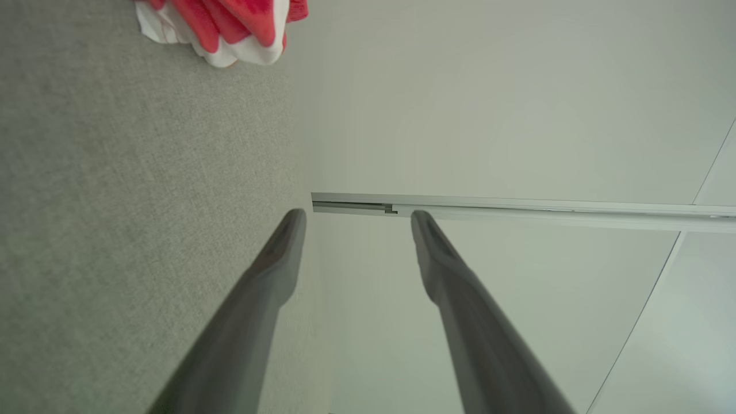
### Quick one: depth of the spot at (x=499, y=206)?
752 mm

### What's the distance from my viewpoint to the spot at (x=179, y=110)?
160 mm

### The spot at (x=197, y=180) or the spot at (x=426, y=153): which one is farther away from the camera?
The spot at (x=426, y=153)

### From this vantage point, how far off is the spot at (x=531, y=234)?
767 mm

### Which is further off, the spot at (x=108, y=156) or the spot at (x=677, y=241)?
The spot at (x=677, y=241)

